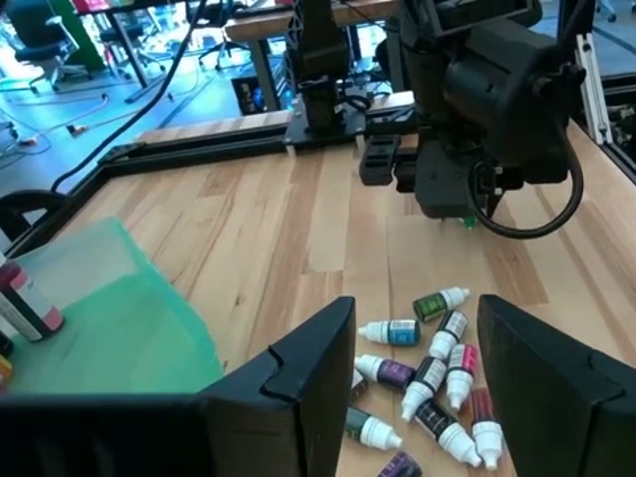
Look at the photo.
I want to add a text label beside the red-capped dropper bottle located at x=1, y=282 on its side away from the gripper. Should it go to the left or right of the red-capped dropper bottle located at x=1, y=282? Left.
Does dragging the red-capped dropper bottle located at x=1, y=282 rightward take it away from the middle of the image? No.
